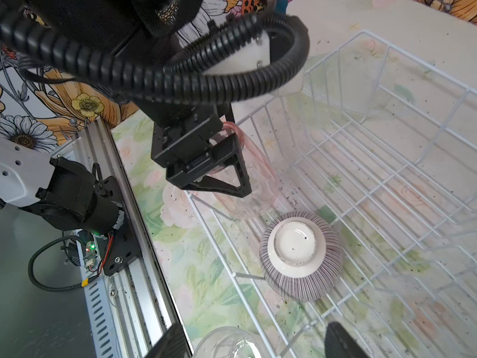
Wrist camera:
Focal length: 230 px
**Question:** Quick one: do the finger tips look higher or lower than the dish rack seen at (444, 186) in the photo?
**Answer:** lower

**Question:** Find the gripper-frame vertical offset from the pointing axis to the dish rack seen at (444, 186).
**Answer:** 3.7 cm down

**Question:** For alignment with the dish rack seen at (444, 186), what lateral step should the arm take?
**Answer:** 27.5 cm right

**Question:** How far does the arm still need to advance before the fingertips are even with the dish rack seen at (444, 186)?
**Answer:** approx. 23.9 cm

